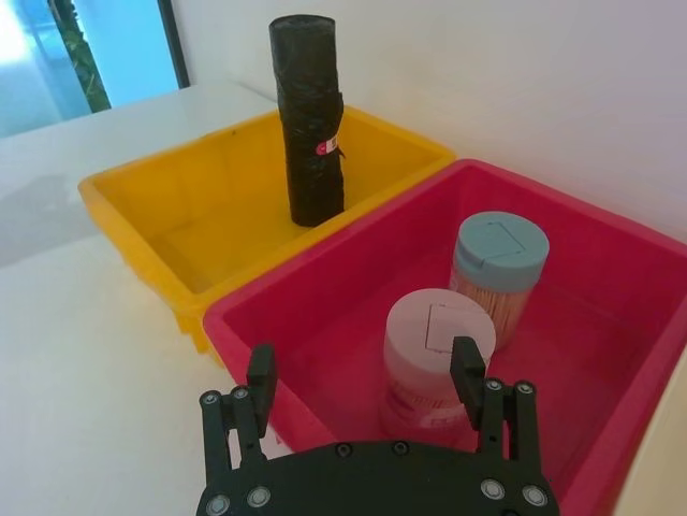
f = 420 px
The distance of the blue-lidded jar at 499,242 from the pink-lidded jar at 440,334 is about 6.8 centimetres.
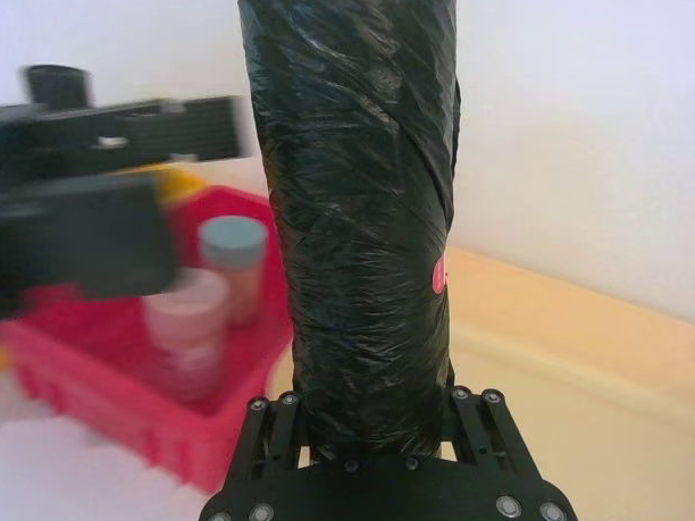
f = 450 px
The distance of the garbage bag at 357,194 from the jars at 198,313 is about 20.1 centimetres.
